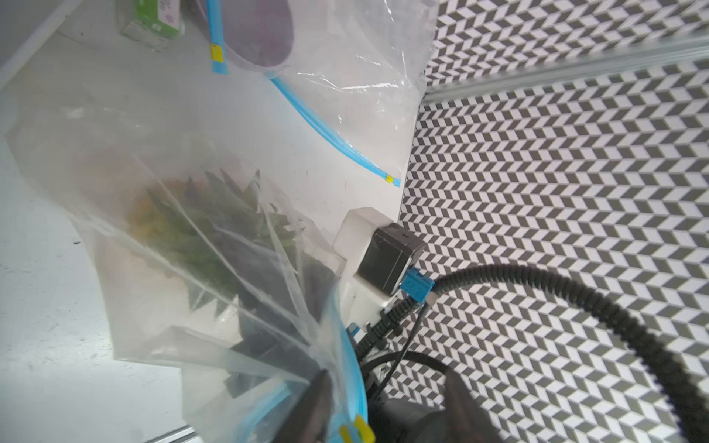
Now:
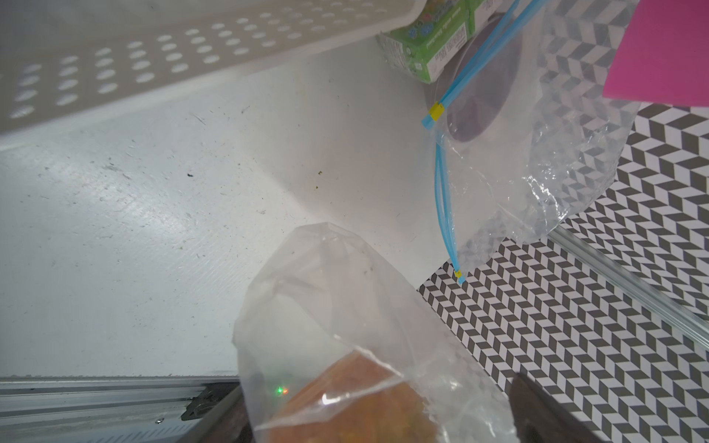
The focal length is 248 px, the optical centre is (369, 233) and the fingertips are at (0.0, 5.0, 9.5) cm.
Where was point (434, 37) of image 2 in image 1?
out of view
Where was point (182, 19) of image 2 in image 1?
out of view
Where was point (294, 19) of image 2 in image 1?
out of view
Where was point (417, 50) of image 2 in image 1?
[137, 13]
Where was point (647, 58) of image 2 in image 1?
out of view
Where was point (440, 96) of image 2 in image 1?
[209, 37]
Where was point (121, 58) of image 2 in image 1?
out of view
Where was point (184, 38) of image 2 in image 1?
out of view
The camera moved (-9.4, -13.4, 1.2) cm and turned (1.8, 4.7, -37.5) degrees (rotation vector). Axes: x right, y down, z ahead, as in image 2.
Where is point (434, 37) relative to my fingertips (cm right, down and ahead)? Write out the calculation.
Same point in image 1: out of view, so can't triangulate
Estimated depth ~ 19.0 cm
Right of the camera ~ 4.9 cm
Down from the camera ~ -14.2 cm
Offset = (right, down, depth) - fingertips = (4.9, -14.2, 19.0) - (0.0, 5.0, 9.5) = (4.9, -19.2, 9.5) cm
Between the fingers? no
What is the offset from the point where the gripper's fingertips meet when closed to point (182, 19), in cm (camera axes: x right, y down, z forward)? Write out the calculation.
Same point in image 1: out of view, so can't triangulate
Estimated depth ~ 15.4 cm
Right of the camera ~ -11.7 cm
Down from the camera ~ -12.5 cm
Offset = (right, down, depth) - fingertips = (-11.7, -12.5, 15.4) - (0.0, 5.0, 9.5) = (-11.7, -17.5, 5.9) cm
Between the fingers? no
